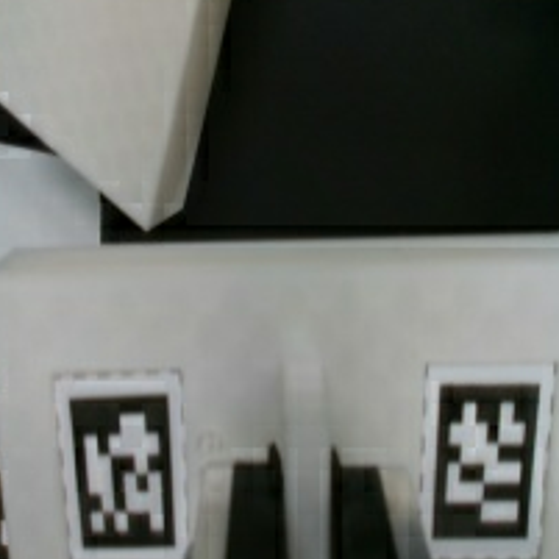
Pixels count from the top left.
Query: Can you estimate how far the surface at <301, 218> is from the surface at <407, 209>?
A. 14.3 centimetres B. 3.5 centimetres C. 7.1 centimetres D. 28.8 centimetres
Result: B
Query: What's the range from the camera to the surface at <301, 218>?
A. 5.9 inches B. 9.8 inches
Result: A
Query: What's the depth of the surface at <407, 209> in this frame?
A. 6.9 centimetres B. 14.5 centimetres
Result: B
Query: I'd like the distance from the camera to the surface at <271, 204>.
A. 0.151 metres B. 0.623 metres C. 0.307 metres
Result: A
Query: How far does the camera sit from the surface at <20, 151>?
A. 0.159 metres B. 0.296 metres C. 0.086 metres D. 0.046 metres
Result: A
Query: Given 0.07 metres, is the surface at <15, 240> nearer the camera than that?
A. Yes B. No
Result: B
